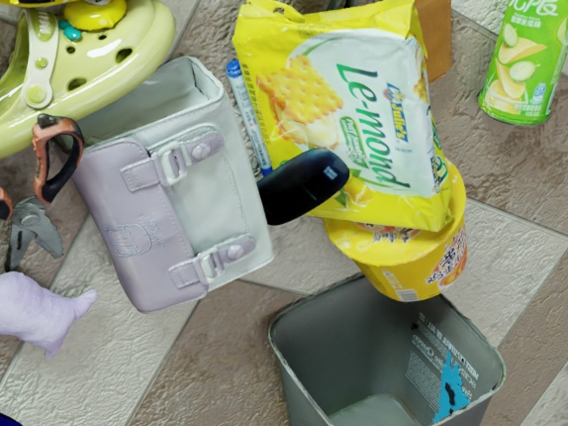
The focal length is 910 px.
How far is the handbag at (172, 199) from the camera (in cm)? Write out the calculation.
Opposite edges: (131, 90), (223, 286)
Actual span parallel to the image plane ≈ 18.8 cm
Apparent span = √((223 − 131)² + (286 − 90)²) = 217 px
Depth = focal length × actual span / apparent span = 910 × 18.8 / 217 = 78.8 cm
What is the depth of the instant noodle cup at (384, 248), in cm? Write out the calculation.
Opposite edges: (331, 241), (463, 179)
Actual span parallel to the image plane ≈ 14.7 cm
Apparent span = √((463 − 331)² + (241 − 179)²) = 146 px
Depth = focal length × actual span / apparent span = 910 × 14.7 / 146 = 91.6 cm
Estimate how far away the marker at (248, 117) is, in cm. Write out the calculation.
Opposite edges: (230, 61), (266, 174)
Actual span parallel to the image plane ≈ 11.0 cm
Apparent span = √((266 − 230)² + (174 − 61)²) = 119 px
Depth = focal length × actual span / apparent span = 910 × 11.0 / 119 = 84.1 cm
